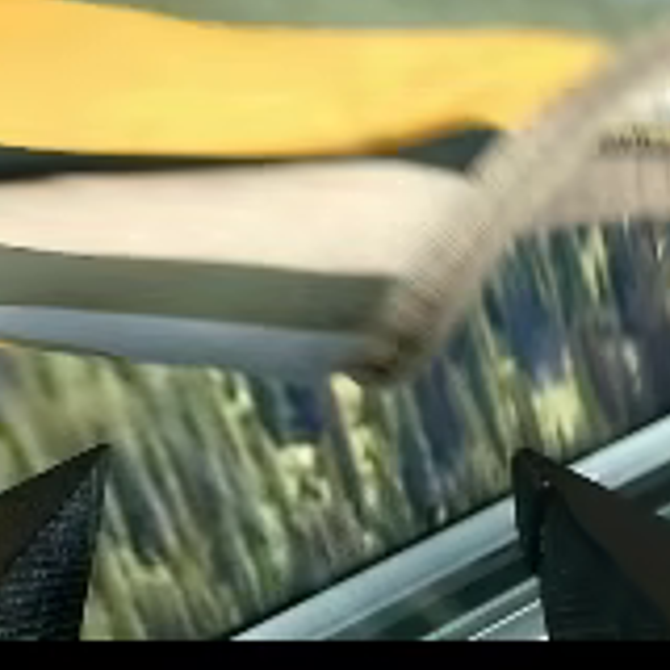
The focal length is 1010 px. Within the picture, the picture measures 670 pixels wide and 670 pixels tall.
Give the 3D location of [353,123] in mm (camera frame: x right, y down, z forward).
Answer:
(4, -47, 220)

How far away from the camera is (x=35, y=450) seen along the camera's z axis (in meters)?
0.212

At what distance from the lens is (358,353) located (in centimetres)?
23.6

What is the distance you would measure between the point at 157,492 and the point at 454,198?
0.315 feet

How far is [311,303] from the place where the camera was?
0.228 meters

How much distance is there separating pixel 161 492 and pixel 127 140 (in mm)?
79

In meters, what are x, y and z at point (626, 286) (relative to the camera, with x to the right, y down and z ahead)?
(0.077, -0.013, 0.271)

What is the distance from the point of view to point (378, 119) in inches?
8.76

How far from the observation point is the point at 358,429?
0.244 m

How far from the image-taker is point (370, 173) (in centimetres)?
22.5

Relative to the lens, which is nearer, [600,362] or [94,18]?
[94,18]

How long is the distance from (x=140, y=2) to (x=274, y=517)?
0.120 meters

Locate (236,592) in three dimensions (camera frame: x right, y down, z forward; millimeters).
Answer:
(-23, 61, 238)

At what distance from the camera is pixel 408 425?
9.84 inches

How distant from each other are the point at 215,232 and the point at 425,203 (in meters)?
0.051

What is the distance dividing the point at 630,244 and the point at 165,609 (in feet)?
0.492

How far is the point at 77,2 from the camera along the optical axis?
0.192 m

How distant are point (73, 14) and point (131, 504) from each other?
10.5cm

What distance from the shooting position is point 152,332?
215mm
